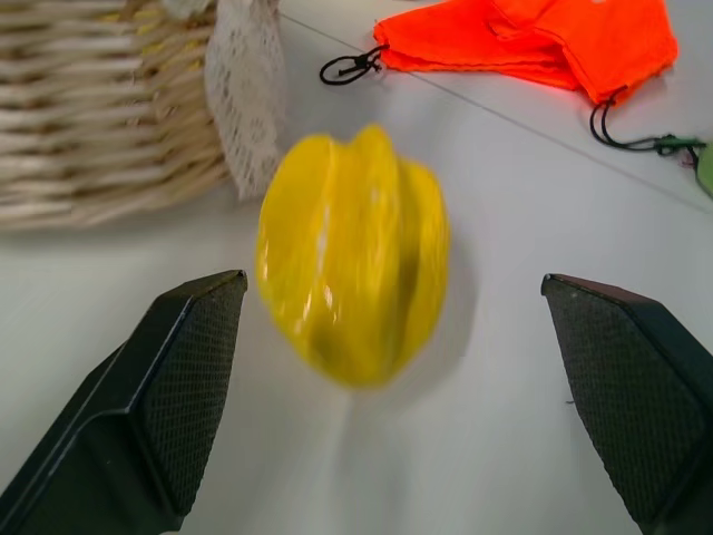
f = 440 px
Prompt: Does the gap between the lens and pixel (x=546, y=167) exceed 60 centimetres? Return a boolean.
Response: false

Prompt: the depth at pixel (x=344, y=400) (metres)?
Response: 0.168

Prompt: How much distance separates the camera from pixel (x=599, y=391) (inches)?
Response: 3.1

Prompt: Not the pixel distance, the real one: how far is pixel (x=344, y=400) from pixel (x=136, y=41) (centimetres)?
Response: 14.2

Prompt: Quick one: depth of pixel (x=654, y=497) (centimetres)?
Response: 6.4

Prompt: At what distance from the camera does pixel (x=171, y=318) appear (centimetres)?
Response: 7.0

